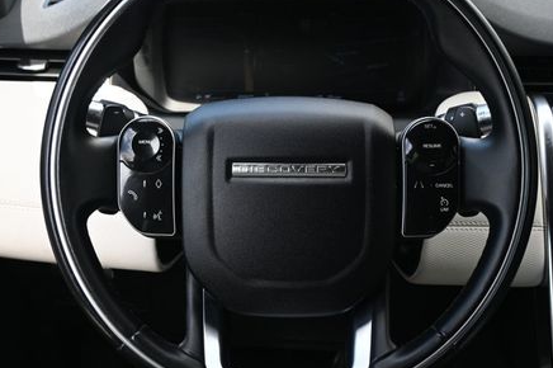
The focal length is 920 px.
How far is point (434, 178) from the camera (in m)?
0.705
